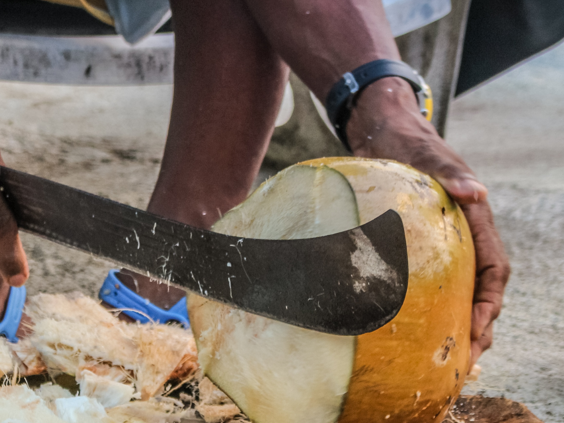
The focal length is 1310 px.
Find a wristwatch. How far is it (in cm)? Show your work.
Position in the image: (361, 81)
Opposite edges: (326, 105), (421, 76)
Size in the image = sqrt((421 - 326)^2 + (105 - 76)^2) = 99 px
Real size: about 8.4 cm
Depth = focal length * real size / size in the image = 1310 * 8.4 / 99 = 111.2 cm
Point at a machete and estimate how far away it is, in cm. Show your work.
Position in the image: (225, 262)
Opposite edges: (11, 208), (403, 295)
Size in the image = sqrt((403 - 11)^2 + (295 - 208)^2) = 402 px
Real size: about 28.4 cm
Depth = focal length * real size / size in the image = 1310 * 28.4 / 402 = 92.5 cm
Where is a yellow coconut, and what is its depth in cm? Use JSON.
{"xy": [362, 366], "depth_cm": 91.3}
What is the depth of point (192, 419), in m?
1.045
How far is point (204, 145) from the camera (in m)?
1.230
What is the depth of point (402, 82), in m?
1.098
